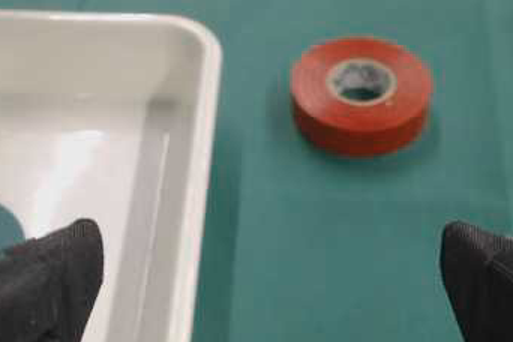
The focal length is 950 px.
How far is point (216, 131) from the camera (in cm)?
50.9
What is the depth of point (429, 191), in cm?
48.2
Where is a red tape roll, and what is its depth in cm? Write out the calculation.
Position in the image: (359, 89)
Edge pixels: (293, 97), (429, 97)
Span in pixels = 429 − 293 = 136 px
Physical span ≈ 7.1 cm
Distance = focal length × physical span / span in pixels = 950 × 7.1 / 136 = 49.6 cm
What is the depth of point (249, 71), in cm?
53.9
